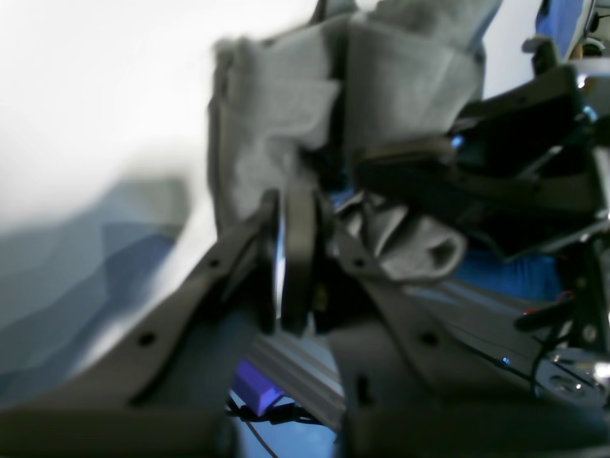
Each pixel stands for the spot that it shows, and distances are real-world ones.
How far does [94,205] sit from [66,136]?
30 mm

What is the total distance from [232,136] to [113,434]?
15.1cm

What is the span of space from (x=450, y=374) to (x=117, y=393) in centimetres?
5.4

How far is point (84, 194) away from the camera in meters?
0.141

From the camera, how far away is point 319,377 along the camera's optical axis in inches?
14.52

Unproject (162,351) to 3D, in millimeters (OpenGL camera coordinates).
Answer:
(-26, -22, -62)

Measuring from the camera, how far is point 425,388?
57 mm

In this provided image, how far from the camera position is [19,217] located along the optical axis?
0.413 ft

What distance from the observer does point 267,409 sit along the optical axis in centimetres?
42.1

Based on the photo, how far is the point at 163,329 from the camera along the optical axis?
67mm

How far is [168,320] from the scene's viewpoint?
6.9cm

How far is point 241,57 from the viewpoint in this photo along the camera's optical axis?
0.546 ft

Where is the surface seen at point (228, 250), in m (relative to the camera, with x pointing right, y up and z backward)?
(-0.021, -0.006, -0.094)

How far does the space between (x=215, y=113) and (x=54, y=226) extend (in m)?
0.090

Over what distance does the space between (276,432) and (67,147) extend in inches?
16.24

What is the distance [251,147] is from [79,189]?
7.9 centimetres

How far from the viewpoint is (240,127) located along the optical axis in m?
0.171

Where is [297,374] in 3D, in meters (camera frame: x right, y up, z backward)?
(-0.009, -0.164, -0.386)
